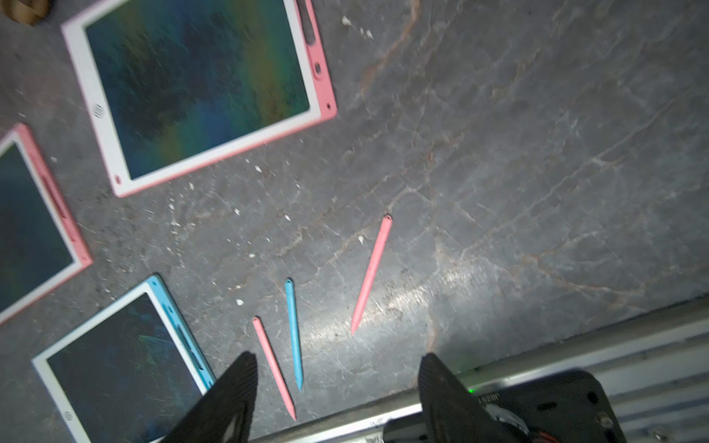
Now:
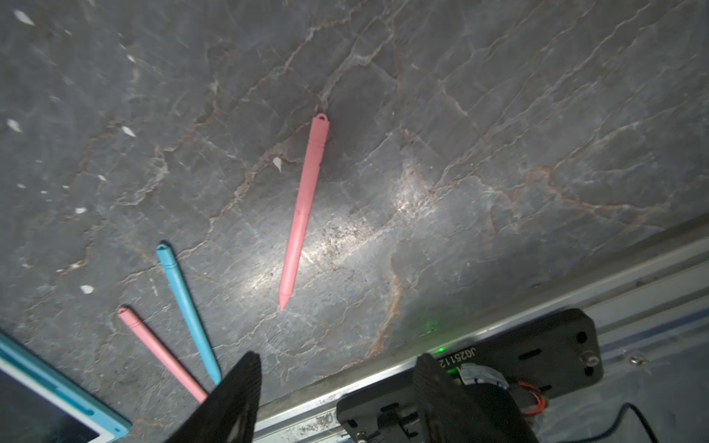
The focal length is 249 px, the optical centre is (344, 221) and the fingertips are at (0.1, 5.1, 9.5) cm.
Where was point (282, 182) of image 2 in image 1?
[362, 250]
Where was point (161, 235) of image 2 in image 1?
[289, 274]
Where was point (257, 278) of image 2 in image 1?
[339, 309]
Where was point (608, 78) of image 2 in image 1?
[565, 205]
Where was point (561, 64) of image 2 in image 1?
[531, 196]
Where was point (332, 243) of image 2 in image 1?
[389, 291]
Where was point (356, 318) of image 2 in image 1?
[402, 350]
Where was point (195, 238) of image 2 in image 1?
[307, 278]
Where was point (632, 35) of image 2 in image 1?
[574, 183]
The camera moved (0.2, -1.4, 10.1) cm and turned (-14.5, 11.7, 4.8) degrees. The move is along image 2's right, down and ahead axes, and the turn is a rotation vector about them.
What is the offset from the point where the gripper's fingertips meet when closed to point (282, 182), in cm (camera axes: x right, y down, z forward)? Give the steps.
In image 1: (362, 250)
Lens distortion: small
Without the rotation = (362, 250) rotated by (14.5, -11.7, -4.8) degrees = (310, 187)
Shift in x = 310 − 282 = 28 px
Pixels from centre = 310 − 344 = -34 px
Depth = (focal length × move right − pixels from centre × move ahead) ÷ shift = (249 × 0.2 − (-34) × 10.1) ÷ 28 = (49.8 − (-343.4)) ÷ 28 = 393.2 ÷ 28 = 14.0 cm
Right of the camera = (x − centre x) × depth ÷ focal length = (282 − 344) × 14.0 ÷ 249 = -3.5 cm
Down from the camera = (y − centre y) × depth ÷ focal length = (182 − 221) × 14.0 ÷ 249 = -2.2 cm
From the fingertips = (right, down, depth) − fingertips = (-3.5, -2.2, 14.0) − (0.1, 5.1, 9.5) = (-3.6, -7.3, 4.5) cm
If I closed now, would that point be between the fingertips? no
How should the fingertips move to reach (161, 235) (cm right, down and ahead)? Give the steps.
In image 1: (289, 274)
Lens distortion: small
Without the rotation = (289, 274) rotated by (14.5, -11.7, -4.8) degrees = (237, 218)
Shift in x = 237 − 161 = 76 px
Pixels from centre = 237 − 344 = -107 px
Depth = (focal length × move right − pixels from centre × move ahead) ÷ shift = (249 × 0.2 − (-107) × 10.1) ÷ 76 = (49.8 − (-1080.7)) ÷ 76 = 1130.5 ÷ 76 = 14.9 cm
Right of the camera = (x − centre x) × depth ÷ focal length = (161 − 344) × 14.9 ÷ 249 = -11.0 cm
Down from the camera = (y − centre y) × depth ÷ focal length = (235 − 221) × 14.9 ÷ 249 = 0.8 cm
From the fingertips = (right, down, depth) − fingertips = (-11.0, 0.8, 14.9) − (0.1, 5.1, 9.5) = (-11.1, -4.3, 5.4) cm
If I closed now, would that point be between the fingertips? no
